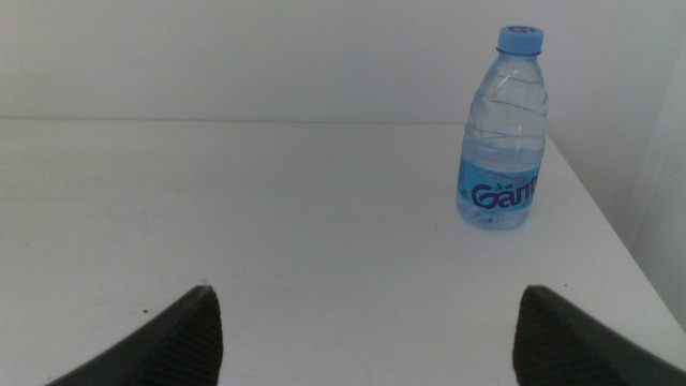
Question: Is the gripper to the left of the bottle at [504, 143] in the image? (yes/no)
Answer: yes

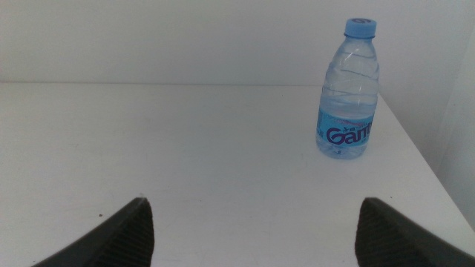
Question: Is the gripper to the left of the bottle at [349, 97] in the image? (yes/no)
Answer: yes

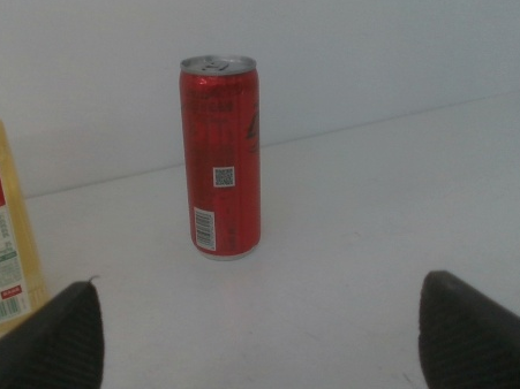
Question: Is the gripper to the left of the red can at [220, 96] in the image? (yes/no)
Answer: no

